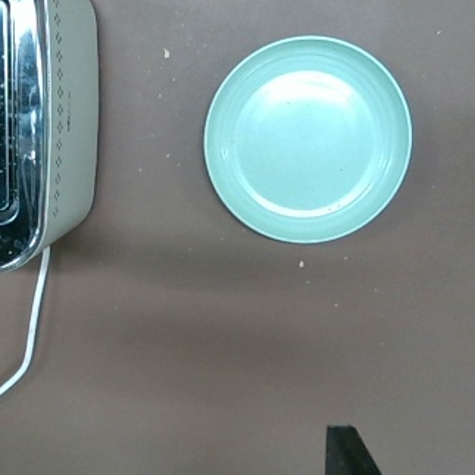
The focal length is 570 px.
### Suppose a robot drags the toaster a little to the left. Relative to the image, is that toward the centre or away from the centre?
Away from the centre

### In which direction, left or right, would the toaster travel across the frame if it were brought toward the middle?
Right

